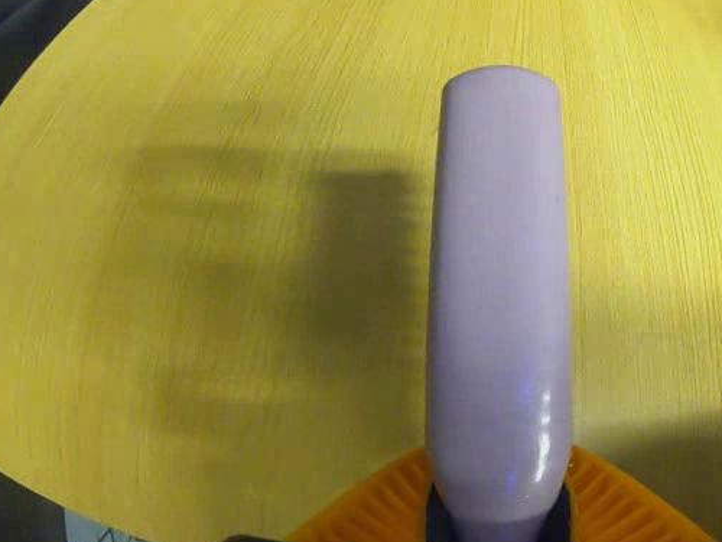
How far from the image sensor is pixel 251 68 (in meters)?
0.28

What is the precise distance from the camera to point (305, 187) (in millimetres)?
248

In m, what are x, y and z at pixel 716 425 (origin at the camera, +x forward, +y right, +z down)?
(0.184, 0.184, 0.104)

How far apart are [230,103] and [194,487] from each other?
0.25 metres

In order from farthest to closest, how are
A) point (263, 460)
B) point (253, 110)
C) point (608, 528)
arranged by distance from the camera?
point (253, 110)
point (263, 460)
point (608, 528)

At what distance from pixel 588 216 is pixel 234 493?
0.824 feet

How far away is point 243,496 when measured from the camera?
0.19 m

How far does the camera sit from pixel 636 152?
0.821ft

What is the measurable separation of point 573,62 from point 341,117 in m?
0.18

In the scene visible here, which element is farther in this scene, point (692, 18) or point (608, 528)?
point (692, 18)

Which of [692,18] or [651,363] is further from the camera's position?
[692,18]

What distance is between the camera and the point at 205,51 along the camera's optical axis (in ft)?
0.97

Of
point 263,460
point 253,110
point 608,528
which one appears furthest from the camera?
point 253,110

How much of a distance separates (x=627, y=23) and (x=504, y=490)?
0.42m

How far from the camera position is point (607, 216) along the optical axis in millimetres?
234

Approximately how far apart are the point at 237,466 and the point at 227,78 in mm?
261

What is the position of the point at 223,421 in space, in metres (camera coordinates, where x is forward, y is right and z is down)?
(0.205, -0.070, 0.080)

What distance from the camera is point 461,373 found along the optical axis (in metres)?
0.10

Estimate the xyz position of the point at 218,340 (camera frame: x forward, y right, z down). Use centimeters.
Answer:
(22.0, -7.2, 3.9)

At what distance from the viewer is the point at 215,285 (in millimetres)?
230

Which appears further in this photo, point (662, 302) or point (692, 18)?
point (692, 18)

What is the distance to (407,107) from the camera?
10.48 inches

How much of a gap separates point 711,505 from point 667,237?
185 mm
